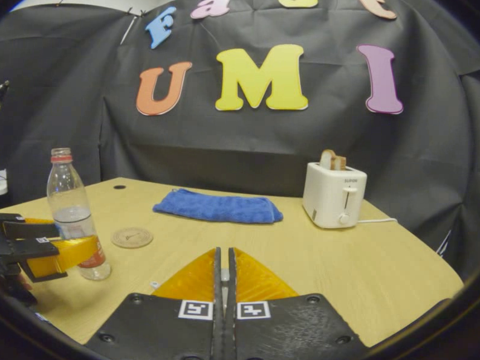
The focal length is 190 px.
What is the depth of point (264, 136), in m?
0.661
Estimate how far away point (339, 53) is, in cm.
49.6
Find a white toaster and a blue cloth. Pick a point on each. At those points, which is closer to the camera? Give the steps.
White toaster: at (335, 187), depth ≈ 39.6 cm
Blue cloth: at (214, 208), depth ≈ 51.6 cm
Comparison: 39.6 < 51.6
Closer to the camera: white toaster
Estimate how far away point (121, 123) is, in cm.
87.4
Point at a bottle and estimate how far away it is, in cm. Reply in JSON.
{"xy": [66, 191], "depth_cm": 17.5}
